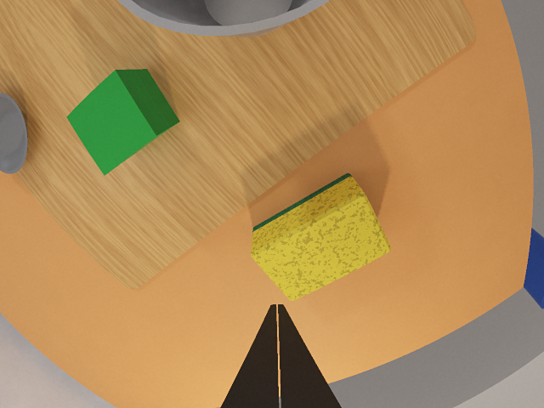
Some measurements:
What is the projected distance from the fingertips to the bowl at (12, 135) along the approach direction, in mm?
81 millimeters

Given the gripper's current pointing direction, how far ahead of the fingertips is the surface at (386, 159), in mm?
92 millimeters

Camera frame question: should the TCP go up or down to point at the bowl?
up

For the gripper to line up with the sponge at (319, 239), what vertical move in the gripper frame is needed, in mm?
up: 6 millimeters

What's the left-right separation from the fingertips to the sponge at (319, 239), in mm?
right: 29 millimeters

